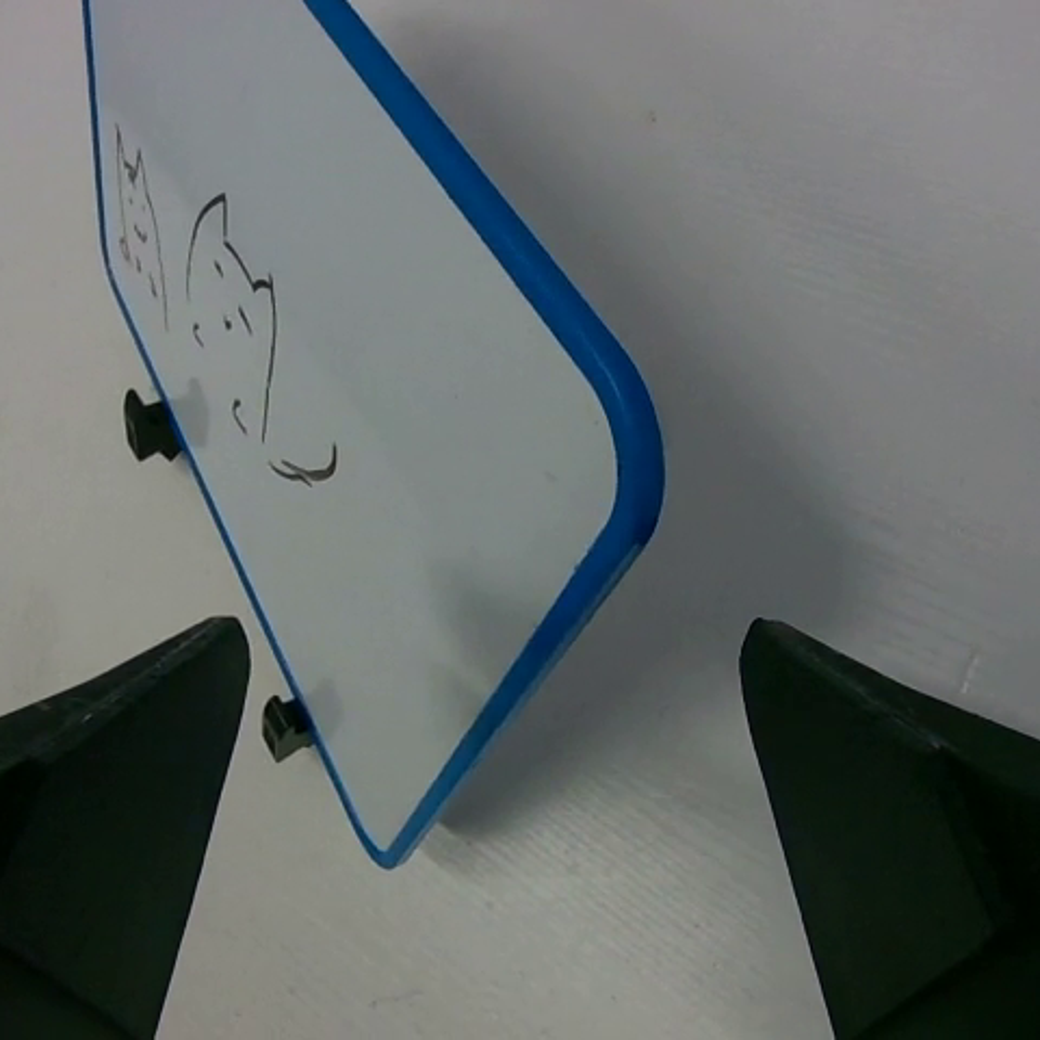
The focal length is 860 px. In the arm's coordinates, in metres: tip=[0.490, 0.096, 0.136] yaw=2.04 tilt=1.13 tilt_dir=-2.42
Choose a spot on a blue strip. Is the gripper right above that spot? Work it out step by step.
Blue strip: at (534, 271)
Spot straight below the gripper: (513, 629)
Error right in the picture ≈ 0.021 m
Error up in the picture ≈ 0.051 m
Picture right, in the arm's axes = (cos(yaw), sin(yaw)) = (cos(2.04), sin(2.04)) = (-0.452, 0.892)
Picture up, in the arm's axes = (-sin(yaw), cos(yaw)) = (-0.892, -0.452)
Move = error right × picture right + error up × picture up = 0.021 × (-0.452, 0.892) + 0.051 × (-0.892, -0.452) = (-0.055, -0.004) m
Goal = tip + move = (0.490, 0.096) + (-0.055, -0.004) = (0.435, 0.092) m
Distance to move = √((-0.055)² + (-0.004)²) = 0.055 m
Lined up (within 0.02 m)? 0.055 ≥ 0.02, so no
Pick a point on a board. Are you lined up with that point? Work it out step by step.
Board: at (419, 434)
Spot straight below the gripper: (513, 629)
Error right in the picture ≈ -0.019 m
Error up in the picture ≈ 0.039 m
Picture right, in the arm's axes = (cos(yaw), sin(yaw)) = (cos(2.04), sin(2.04)) = (-0.452, 0.892)
Picture up, in the arm's axes = (-sin(yaw), cos(yaw)) = (-0.892, -0.452)
Move = error right × picture right + error up × picture up = -0.019 × (-0.452, 0.892) + 0.039 × (-0.892, -0.452) = (-0.026, -0.035) m
Goal = tip + move = (0.490, 0.096) + (-0.026, -0.035) = (0.464, 0.061) m
Distance to move = √((-0.026)² + (-0.035)²) = 0.044 m
Lined up (within 0.02 m)? 0.044 ≥ 0.02, so no
